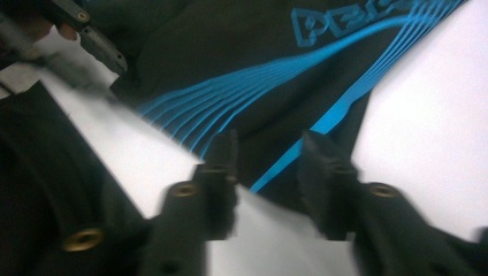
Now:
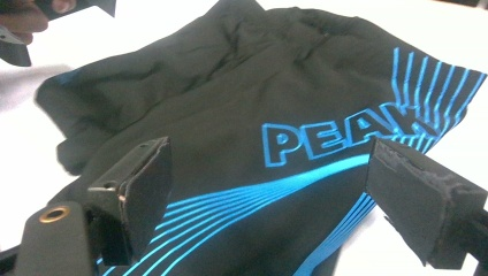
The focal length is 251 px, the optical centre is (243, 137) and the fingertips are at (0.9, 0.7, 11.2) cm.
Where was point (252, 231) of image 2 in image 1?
[295, 87]
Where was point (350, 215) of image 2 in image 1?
[379, 62]
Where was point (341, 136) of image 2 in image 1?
[364, 14]
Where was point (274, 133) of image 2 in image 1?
[302, 21]
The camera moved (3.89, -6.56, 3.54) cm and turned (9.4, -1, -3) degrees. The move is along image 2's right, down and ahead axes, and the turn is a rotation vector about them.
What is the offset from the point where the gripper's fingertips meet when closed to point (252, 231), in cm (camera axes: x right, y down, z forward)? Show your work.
Same point in image 1: (295, 87)
Lens distortion: small
With the camera's turn undone = (295, 87) rotated by (-9.4, 1, 3) degrees = (300, 132)
Disparity in y = 132 − 231 = -99 px
Pixels from centre = 132 − 137 = -5 px
Depth = (focal length × move down − pixels from centre × move ahead) / disparity = (251 × (-6.56) − (-5) × 3.54) / (-99) = (-1646.56 − (-17.7)) / (-99) = -1628.86 / (-99) = 16.5 cm
Right of the camera = (x − centre x) × depth / focal length = (252 − 243) × 16.5 / 251 = 0.6 cm
Down from the camera = (y − centre y) × depth / focal length = (231 − 137) × 16.5 / 251 = 6.2 cm
Offset = (right, down, depth) − fingertips = (0.6, 6.2, 16.5) − (0.9, 0.7, 11.2) = (-0.3, 5.5, 5.3) cm
Between the fingers? no
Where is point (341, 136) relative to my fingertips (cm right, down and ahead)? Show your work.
Same point in image 1: (364, 14)
Lens distortion: small
With the camera's turn undone = (364, 14) rotated by (-9.4, 1, 3) degrees = (367, 67)
Disparity in y = 67 − 136 = -69 px
Pixels from centre = 67 − 137 = -70 px
Depth = (focal length × move down − pixels from centre × move ahead) / disparity = (251 × (-6.56) − (-70) × 3.54) / (-69) = (-1646.56 − (-247.8)) / (-69) = -1398.76 / (-69) = 20.3 cm
Right of the camera = (x − centre x) × depth / focal length = (341 − 243) × 20.3 / 251 = 7.9 cm
Down from the camera = (y − centre y) × depth / focal length = (136 − 137) × 20.3 / 251 = -0.1 cm
Offset = (right, down, depth) − fingertips = (7.9, -0.1, 20.3) − (0.9, 0.7, 11.2) = (7.0, -0.8, 9.1) cm
Between the fingers? no
